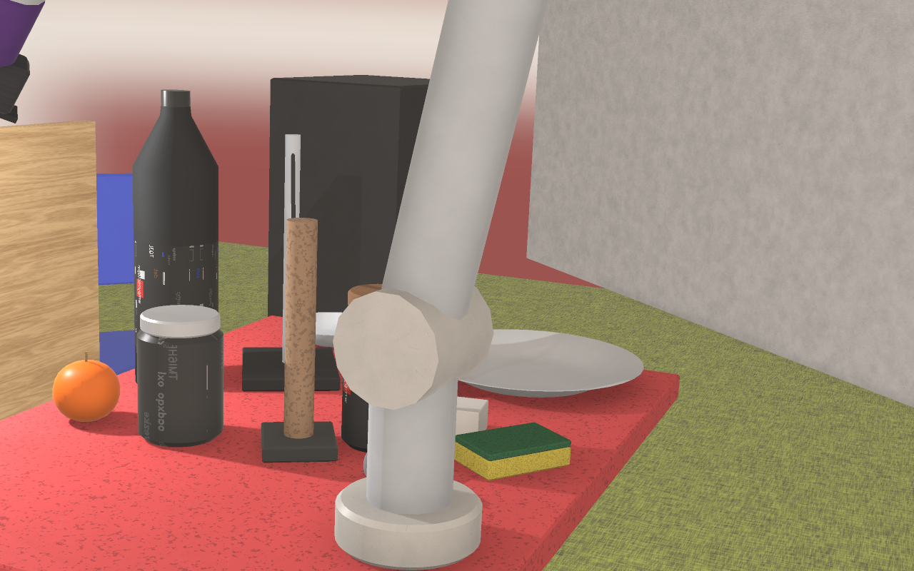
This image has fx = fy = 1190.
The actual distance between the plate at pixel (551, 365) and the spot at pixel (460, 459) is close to 35.1 cm.
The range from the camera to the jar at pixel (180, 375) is 107.4 cm.
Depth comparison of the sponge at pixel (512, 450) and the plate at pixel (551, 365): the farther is the plate.
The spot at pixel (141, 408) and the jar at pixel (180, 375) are 5.5 cm apart.
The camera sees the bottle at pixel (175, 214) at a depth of 121.9 cm.
